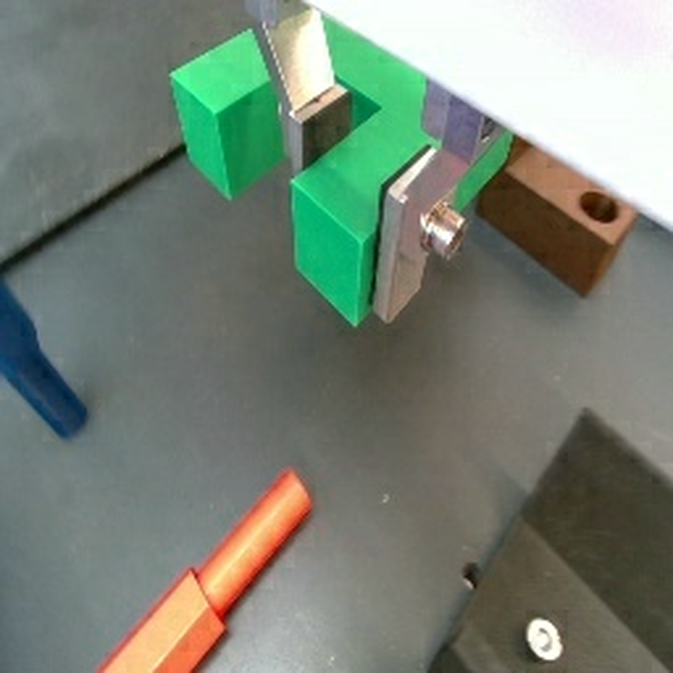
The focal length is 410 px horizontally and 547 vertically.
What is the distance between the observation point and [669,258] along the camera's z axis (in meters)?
0.230

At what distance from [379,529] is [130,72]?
0.870 ft

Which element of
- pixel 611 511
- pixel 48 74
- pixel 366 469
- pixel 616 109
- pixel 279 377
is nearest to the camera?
pixel 616 109

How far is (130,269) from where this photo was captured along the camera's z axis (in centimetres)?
24.4

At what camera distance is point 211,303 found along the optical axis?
229mm

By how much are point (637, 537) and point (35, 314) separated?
294 mm

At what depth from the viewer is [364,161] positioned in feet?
0.467

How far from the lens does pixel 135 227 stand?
10.27 inches

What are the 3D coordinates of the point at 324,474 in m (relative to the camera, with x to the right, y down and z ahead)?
(-0.002, 0.045, 0.181)

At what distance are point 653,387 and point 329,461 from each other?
0.156m

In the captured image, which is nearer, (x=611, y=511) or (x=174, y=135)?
(x=611, y=511)

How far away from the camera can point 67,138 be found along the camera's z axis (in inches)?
10.04

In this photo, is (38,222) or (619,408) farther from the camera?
(38,222)

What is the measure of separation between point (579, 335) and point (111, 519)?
0.232 m

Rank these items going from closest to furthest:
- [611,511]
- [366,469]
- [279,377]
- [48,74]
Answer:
[611,511] < [366,469] < [279,377] < [48,74]

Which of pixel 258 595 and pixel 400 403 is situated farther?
pixel 400 403

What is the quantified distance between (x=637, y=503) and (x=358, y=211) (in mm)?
121

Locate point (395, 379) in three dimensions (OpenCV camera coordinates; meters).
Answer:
(0.033, 0.015, 0.201)

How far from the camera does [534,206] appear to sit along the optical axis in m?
0.219

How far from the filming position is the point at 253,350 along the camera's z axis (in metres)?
0.213

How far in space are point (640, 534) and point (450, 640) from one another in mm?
74

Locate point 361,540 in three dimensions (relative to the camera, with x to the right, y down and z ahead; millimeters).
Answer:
(13, 61, 167)

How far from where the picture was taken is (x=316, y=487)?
178mm
